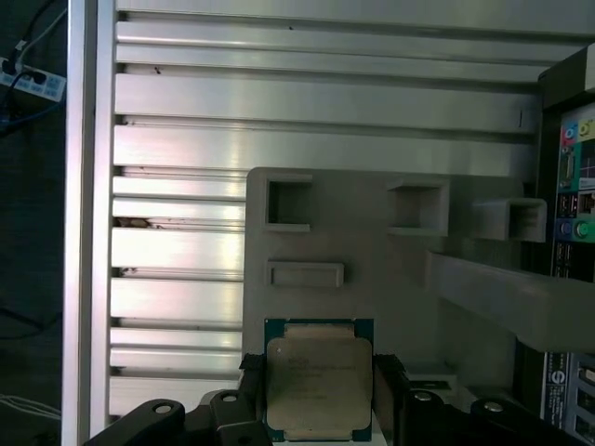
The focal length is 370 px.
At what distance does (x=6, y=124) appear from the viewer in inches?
40.07

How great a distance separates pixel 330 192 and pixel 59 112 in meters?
1.102

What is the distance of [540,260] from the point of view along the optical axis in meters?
0.278

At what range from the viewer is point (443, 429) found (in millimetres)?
98

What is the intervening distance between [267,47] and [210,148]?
8.9 cm

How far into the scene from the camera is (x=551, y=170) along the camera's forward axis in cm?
27.3

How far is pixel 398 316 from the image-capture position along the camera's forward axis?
11.32 inches

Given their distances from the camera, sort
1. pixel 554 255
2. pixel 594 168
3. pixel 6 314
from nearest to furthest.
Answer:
pixel 594 168 < pixel 554 255 < pixel 6 314

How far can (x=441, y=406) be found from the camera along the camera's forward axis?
0.352ft

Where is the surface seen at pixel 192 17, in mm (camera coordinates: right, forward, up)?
(-81, 281, 162)

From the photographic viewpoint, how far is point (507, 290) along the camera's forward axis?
0.172 metres

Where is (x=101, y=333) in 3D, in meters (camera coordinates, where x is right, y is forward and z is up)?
(-0.154, 0.287, -0.083)

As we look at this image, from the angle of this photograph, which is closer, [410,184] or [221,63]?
[410,184]

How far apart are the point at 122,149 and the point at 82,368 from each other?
0.576 ft

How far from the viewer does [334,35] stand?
0.933 ft

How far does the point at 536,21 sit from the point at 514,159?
0.109 metres

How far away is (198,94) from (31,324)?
1153 millimetres

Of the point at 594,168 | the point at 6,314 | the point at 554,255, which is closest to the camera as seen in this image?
the point at 594,168

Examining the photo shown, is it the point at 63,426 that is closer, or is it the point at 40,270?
the point at 63,426

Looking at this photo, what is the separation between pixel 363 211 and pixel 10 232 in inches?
47.29

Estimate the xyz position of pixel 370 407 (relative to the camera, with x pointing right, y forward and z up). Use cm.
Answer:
(2.9, 14.3, -7.0)

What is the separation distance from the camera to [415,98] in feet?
0.942
